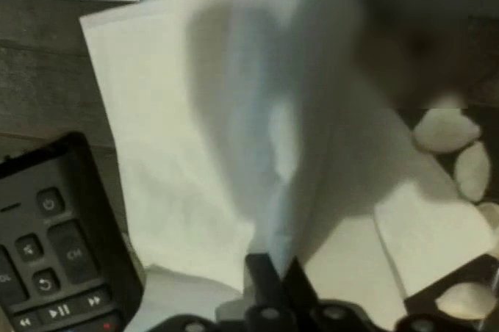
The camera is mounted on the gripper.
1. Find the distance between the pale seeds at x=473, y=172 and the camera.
~19.3 centimetres.
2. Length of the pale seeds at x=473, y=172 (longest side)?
~2.1 centimetres.
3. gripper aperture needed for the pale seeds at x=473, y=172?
~1.4 centimetres.
